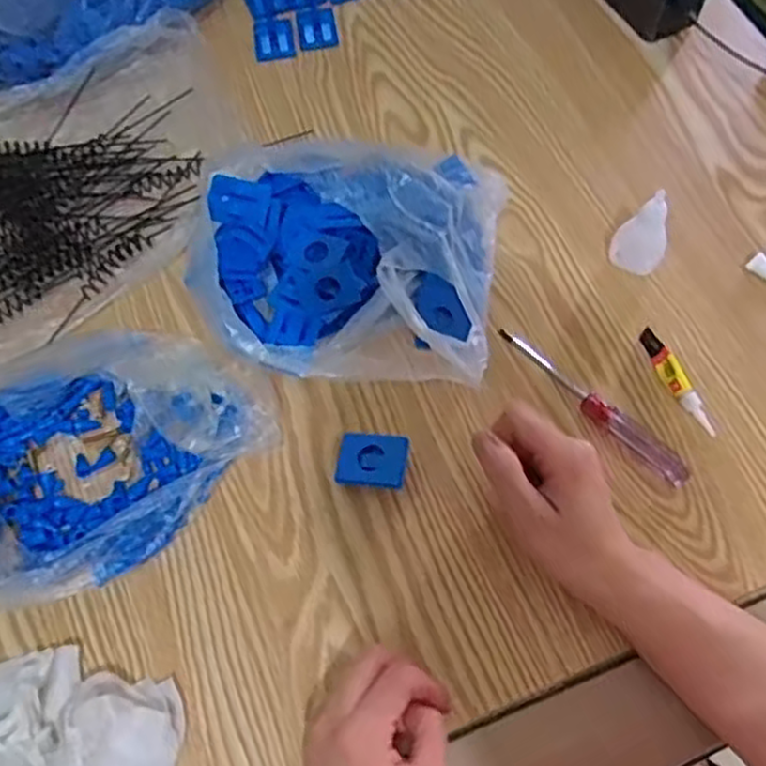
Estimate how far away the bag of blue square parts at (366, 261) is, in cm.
51.8
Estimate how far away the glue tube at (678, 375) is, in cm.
48.9
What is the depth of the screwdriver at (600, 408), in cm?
48.7
